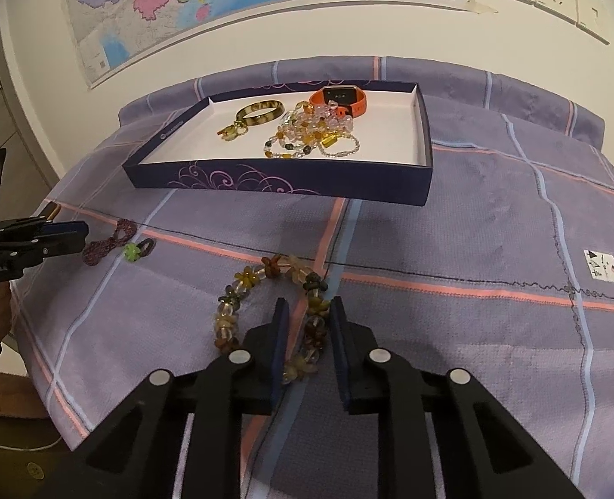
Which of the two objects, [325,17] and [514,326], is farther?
[325,17]

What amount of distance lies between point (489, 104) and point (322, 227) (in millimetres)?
342

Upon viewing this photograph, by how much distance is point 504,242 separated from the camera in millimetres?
133

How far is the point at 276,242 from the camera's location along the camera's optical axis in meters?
0.166

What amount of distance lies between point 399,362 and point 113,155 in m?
0.487

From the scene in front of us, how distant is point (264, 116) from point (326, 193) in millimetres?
162

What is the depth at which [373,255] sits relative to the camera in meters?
0.147

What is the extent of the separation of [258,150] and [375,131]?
116 mm

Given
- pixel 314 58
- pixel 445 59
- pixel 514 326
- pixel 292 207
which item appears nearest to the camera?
pixel 514 326

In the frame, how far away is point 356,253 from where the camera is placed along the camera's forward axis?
0.150 metres

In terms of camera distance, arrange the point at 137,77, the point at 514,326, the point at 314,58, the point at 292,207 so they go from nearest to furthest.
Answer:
the point at 514,326
the point at 292,207
the point at 314,58
the point at 137,77

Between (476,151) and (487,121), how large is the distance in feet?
0.266

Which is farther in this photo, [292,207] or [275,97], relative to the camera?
[275,97]

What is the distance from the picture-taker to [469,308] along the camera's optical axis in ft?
0.376

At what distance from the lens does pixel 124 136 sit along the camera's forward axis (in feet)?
1.283

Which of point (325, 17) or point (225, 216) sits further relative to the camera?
point (325, 17)

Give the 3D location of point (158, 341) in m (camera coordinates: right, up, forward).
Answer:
(-0.087, -0.055, 0.131)

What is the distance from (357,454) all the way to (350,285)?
85 mm

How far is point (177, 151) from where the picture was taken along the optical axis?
286mm

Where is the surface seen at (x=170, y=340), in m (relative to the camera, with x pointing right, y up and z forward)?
(-0.078, -0.053, 0.131)

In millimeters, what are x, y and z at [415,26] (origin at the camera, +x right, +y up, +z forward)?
(156, 315, 252)

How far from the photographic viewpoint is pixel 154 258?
175mm

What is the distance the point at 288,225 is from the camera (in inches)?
6.83
